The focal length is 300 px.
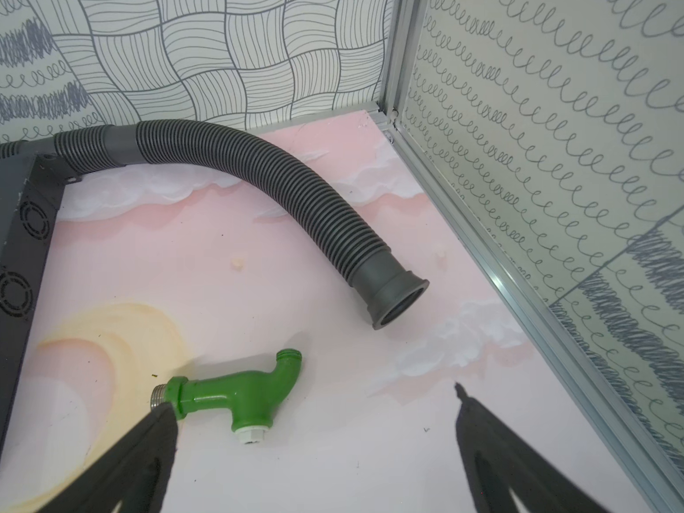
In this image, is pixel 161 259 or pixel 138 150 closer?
pixel 161 259

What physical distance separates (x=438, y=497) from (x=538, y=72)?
32.5 centimetres

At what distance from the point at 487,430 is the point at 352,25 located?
0.44m

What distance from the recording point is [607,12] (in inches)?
8.65

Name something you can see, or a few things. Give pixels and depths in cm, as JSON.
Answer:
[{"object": "green pipe fitting", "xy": [243, 392], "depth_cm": 20.3}]

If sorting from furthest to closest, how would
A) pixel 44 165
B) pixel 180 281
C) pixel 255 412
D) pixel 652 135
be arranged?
pixel 44 165
pixel 180 281
pixel 652 135
pixel 255 412

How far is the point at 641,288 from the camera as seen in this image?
0.831 feet

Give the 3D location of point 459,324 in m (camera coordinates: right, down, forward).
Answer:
(0.100, 0.054, 0.269)

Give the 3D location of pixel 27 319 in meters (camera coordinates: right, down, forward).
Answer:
(-0.274, 0.052, 0.233)

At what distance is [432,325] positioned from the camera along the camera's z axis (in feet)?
0.87

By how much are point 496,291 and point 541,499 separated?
24.6 cm

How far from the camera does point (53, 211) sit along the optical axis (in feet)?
0.96

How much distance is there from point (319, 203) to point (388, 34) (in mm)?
293

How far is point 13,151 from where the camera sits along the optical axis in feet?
0.96

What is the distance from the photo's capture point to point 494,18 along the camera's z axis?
0.979ft

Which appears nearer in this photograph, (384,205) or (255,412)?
(255,412)

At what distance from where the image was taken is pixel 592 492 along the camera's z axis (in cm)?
21.4

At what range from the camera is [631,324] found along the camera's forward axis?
0.879 feet
